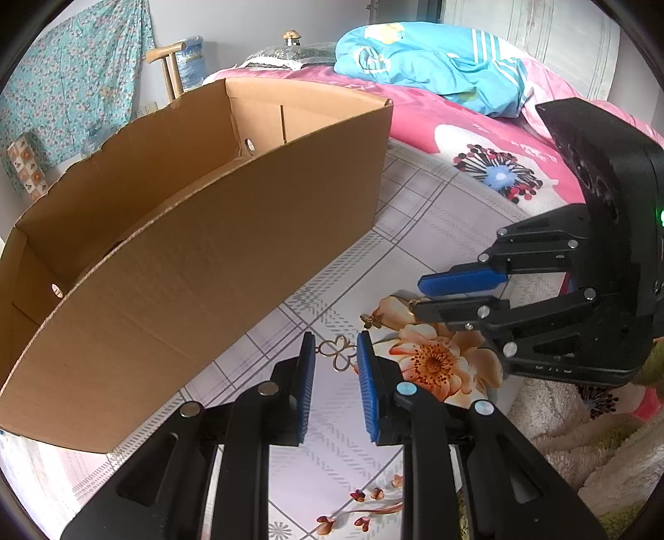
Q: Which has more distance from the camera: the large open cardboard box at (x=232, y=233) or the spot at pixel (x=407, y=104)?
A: spot at pixel (x=407, y=104)
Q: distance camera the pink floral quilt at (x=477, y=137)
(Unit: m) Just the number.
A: 0.278
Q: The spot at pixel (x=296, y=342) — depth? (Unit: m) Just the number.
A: 0.162
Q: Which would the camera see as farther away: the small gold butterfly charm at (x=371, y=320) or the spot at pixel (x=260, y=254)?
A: small gold butterfly charm at (x=371, y=320)
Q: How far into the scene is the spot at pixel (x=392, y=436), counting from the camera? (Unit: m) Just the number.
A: 0.066
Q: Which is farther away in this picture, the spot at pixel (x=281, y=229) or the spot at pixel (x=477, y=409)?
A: spot at pixel (x=281, y=229)
